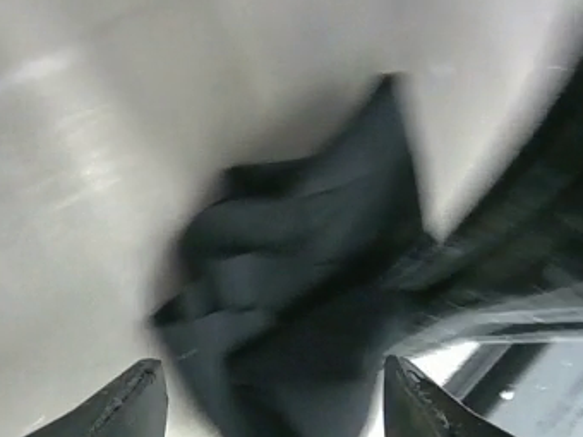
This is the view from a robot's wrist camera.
Prompt: Which sits closer to the camera, the point at x=515, y=81 or the point at x=576, y=240, in this frame?
Response: point at x=576, y=240

Prompt: Which one is closer to the lens, the point at x=57, y=103 or the point at x=580, y=350, in this image?
Response: point at x=57, y=103

Prompt: Find the depth of the point at x=386, y=65. (Unit: cm) Leave out the unit.
Response: 23.0

Prompt: Estimate how far from the lens the point at x=408, y=305 is. (Unit: cm) Leave out the unit.
Response: 20.1

Prompt: Please compute the straight-line distance between the point at x=408, y=305 and the point at x=57, y=103. (Unit: cm) Leave out the unit.
Response: 11.3

Prompt: From the camera, how far is the point at x=472, y=33 in cm? Leave out the unit.
Response: 25.9

